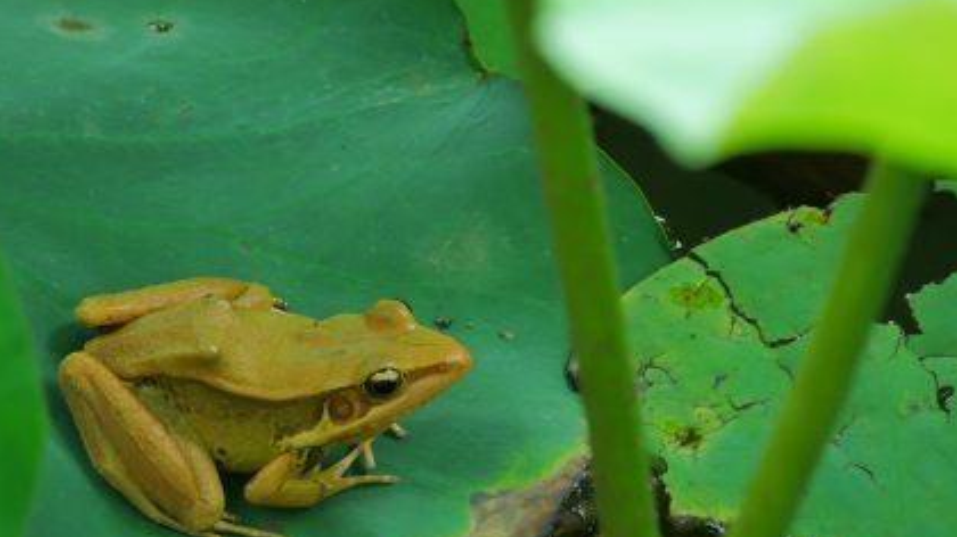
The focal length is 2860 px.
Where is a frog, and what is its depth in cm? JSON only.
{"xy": [244, 397], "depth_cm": 36.1}
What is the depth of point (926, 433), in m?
0.349
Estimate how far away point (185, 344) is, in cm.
35.2
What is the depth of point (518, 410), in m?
0.357
